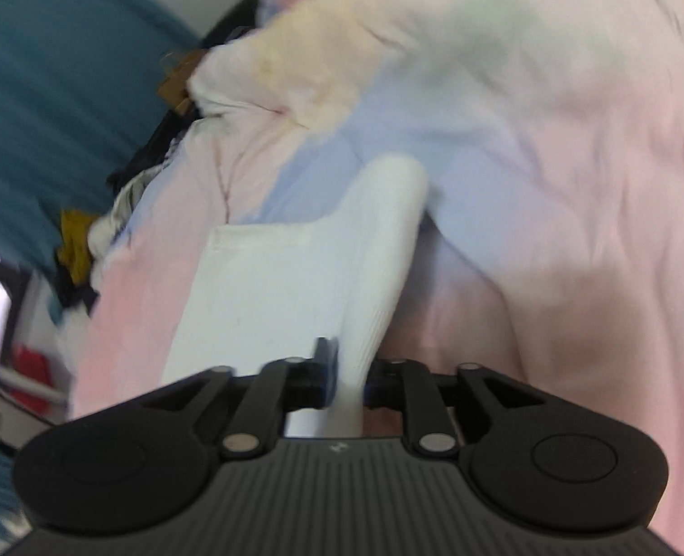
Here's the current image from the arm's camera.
<question>Compared with the spot at pixel (x=130, y=165), is the spot at pixel (x=458, y=159) closer to the camera? Yes or no?</question>
<answer>yes</answer>
<question>how much farther is the spot at pixel (x=504, y=17) compared to the spot at pixel (x=597, y=229)
Use a full sentence.</question>
<answer>Depth-wise, the spot at pixel (x=504, y=17) exceeds the spot at pixel (x=597, y=229) by 3.7 cm.</answer>
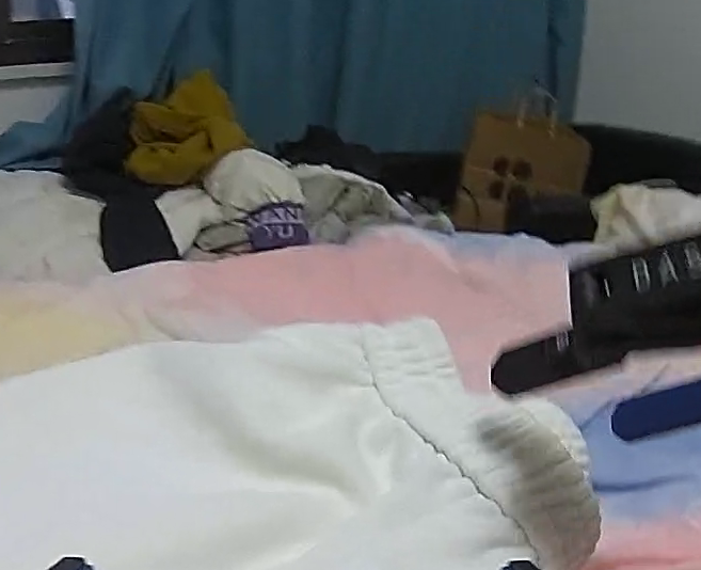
<question>Compared with the spot at pixel (x=566, y=103), is the spot at pixel (x=194, y=171) closer to the camera? Yes or no?</question>
<answer>yes</answer>
<question>how much farther is the spot at pixel (x=666, y=31) compared to the spot at pixel (x=24, y=207)
Use a full sentence.</question>
<answer>Depth-wise, the spot at pixel (x=666, y=31) exceeds the spot at pixel (x=24, y=207) by 55.1 cm.</answer>
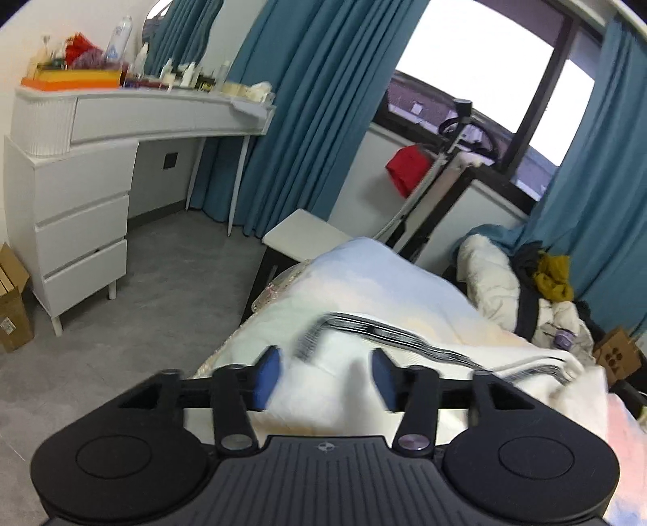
<question>Compared with the spot at pixel (x=158, y=240), is the spot at pixel (x=454, y=196) closer to the camera? Yes or no?</question>
<answer>yes</answer>
